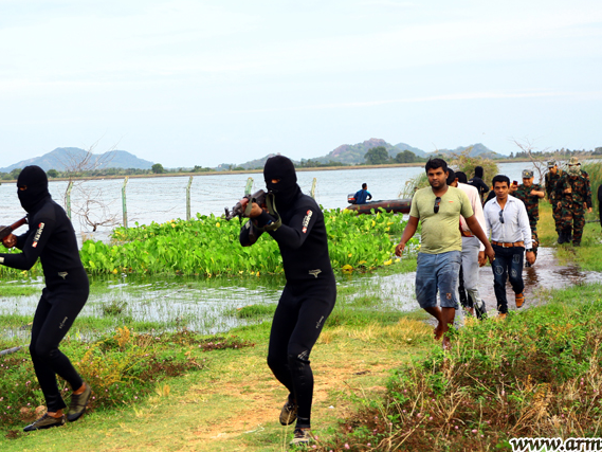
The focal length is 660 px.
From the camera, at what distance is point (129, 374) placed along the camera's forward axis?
252 inches

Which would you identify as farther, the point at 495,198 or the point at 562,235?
the point at 562,235

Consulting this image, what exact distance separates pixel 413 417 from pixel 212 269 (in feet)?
33.5

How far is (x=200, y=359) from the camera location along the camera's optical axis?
292 inches

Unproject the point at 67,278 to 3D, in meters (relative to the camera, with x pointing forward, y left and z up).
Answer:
(5.38, 1.92, -0.43)

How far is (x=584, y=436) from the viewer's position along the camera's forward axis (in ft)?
13.9

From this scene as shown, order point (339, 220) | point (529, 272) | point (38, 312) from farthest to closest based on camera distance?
point (339, 220) → point (529, 272) → point (38, 312)

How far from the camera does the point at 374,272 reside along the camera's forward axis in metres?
14.2

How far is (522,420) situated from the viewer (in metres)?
4.45

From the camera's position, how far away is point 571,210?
1545 cm

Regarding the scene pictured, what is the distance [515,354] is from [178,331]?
469 centimetres

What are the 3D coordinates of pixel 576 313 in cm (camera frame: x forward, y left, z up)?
(758, -311, -99)

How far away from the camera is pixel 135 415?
18.8 ft

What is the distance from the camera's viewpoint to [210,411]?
573 centimetres

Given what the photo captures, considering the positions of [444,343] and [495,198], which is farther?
[495,198]

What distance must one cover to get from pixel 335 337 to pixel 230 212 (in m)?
4.50

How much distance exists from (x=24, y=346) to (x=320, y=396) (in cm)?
389

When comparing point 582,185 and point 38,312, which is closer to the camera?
point 38,312

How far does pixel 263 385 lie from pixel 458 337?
1.93 m

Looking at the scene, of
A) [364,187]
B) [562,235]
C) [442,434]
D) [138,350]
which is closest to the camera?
[442,434]

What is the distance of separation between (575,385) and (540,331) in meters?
1.67

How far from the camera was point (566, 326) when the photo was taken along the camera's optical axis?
6691mm

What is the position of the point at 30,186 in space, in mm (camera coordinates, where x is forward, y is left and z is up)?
(5344, 2214, 320)
